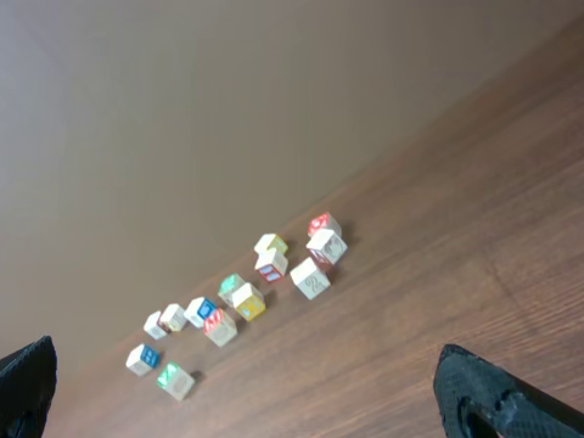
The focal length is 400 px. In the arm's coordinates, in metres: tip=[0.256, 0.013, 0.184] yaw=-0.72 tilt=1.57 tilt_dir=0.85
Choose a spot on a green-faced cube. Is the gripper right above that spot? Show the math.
Green-faced cube: pixel (174, 381)
Going straight down, the gripper lands: below the picture
Error right in the picture ≈ -0.262 m
Error up in the picture ≈ 0.276 m
Picture right, in the arm's axes = (cos(yaw), sin(yaw)) = (cos(-0.72), sin(-0.72)) = (0.752, -0.659)
Picture up, in the arm's axes = (-sin(yaw), cos(yaw)) = (0.659, 0.752)
Move = error right × picture right + error up × picture up = -0.262 × (0.752, -0.659) + 0.276 × (0.659, 0.752) = (-0.015, 0.380) m
Target = tip + move = (0.256, 0.013) + (-0.015, 0.380) = (0.241, 0.393) m
Distance to move = √((-0.015)² + 0.380²) = 0.380 m
Lined up (within 0.02 m)? 0.380 ≥ 0.02, so no
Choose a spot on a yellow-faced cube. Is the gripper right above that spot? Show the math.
Yellow-faced cube: pixel (247, 297)
Going straight down, the gripper lands: below the picture
Error right in the picture ≈ -0.143 m
Error up in the picture ≈ 0.334 m
Picture right, in the arm's axes = (cos(yaw), sin(yaw)) = (cos(-0.72), sin(-0.72)) = (0.752, -0.659)
Picture up, in the arm's axes = (-sin(yaw), cos(yaw)) = (0.659, 0.752)
Move = error right × picture right + error up × picture up = -0.143 × (0.752, -0.659) + 0.334 × (0.659, 0.752) = (0.113, 0.345) m
Target = tip + move = (0.256, 0.013) + (0.113, 0.345) = (0.369, 0.358) m
Distance to move = √(0.113² + 0.345²) = 0.363 m
Lined up (within 0.02 m)? 0.363 ≥ 0.02, so no
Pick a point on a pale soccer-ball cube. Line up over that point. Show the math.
Pale soccer-ball cube: pixel (310, 280)
Going straight down, the gripper lands: below the picture
Error right in the picture ≈ -0.058 m
Error up in the picture ≈ 0.298 m
Picture right, in the arm's axes = (cos(yaw), sin(yaw)) = (cos(-0.72), sin(-0.72)) = (0.752, -0.659)
Picture up, in the arm's axes = (-sin(yaw), cos(yaw)) = (0.659, 0.752)
Move = error right × picture right + error up × picture up = -0.058 × (0.752, -0.659) + 0.298 × (0.659, 0.752) = (0.153, 0.262) m
Target = tip + move = (0.256, 0.013) + (0.153, 0.262) = (0.409, 0.275) m
Distance to move = √(0.153² + 0.262²) = 0.303 m
Lined up before moving (within 0.02 m)? 0.303 ≥ 0.02, so no
